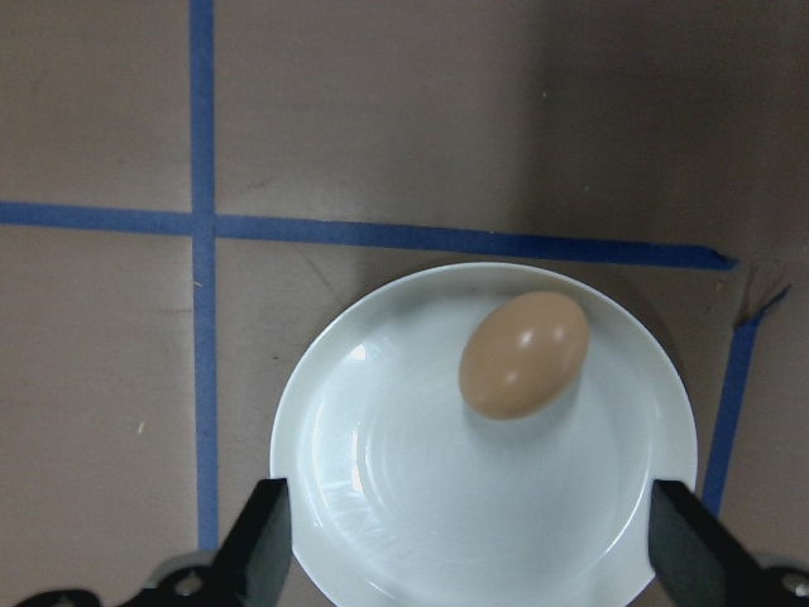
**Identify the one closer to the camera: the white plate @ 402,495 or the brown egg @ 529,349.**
the brown egg

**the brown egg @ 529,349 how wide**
2.4 inches

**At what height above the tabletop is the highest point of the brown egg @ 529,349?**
1.2 inches

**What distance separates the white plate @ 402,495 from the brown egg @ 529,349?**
3.7 inches

